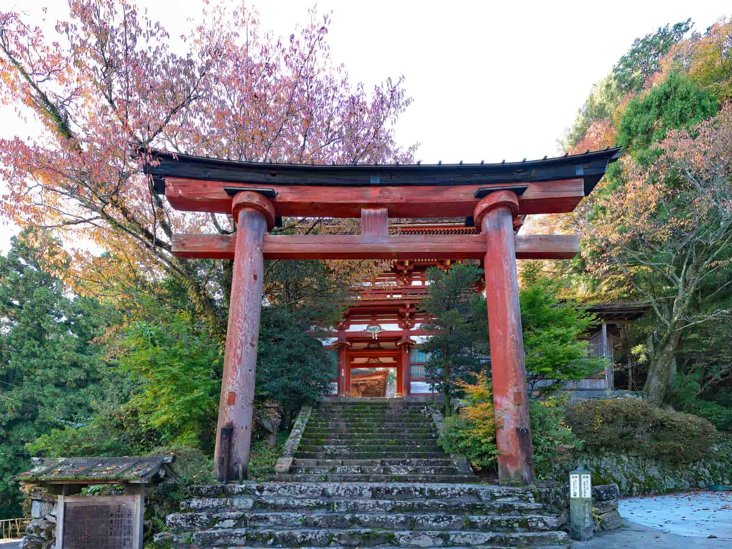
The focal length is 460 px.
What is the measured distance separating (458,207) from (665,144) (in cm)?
1050

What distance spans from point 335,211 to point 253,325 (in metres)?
2.37

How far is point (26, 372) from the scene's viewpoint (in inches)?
735

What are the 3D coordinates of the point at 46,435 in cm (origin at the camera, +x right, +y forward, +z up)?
(-633, 913, -319)

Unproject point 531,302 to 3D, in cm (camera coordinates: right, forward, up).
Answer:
(372, 1043, -64)

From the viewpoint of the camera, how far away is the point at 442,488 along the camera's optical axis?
6044 mm

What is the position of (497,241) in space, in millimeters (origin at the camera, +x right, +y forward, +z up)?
(2042, 7190, 519)

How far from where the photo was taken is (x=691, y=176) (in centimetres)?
1373

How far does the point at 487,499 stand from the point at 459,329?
574cm

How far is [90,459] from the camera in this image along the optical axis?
5.71 meters

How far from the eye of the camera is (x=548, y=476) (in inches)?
281

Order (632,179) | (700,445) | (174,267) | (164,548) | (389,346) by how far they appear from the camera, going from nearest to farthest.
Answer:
1. (164,548)
2. (174,267)
3. (700,445)
4. (632,179)
5. (389,346)

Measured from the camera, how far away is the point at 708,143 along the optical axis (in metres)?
13.5

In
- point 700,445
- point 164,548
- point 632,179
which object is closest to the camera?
point 164,548

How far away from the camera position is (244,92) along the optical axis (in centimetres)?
991

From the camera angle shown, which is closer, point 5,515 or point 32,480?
point 32,480

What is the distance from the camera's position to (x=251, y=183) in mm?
7479

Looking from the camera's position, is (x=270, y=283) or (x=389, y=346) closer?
(x=270, y=283)

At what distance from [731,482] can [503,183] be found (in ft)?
39.9

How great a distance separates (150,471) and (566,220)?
617 inches

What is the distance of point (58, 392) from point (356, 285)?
44.2 feet

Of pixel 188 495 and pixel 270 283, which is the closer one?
pixel 188 495

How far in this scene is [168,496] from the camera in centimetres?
593
